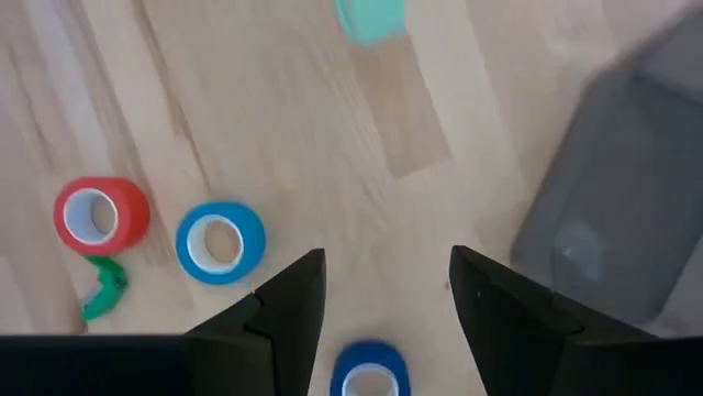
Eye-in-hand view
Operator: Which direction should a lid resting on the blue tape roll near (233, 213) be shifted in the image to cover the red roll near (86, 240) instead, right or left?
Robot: left
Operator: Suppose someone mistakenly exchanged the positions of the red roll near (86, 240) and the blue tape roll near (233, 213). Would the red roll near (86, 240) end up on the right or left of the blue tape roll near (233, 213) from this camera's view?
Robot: right
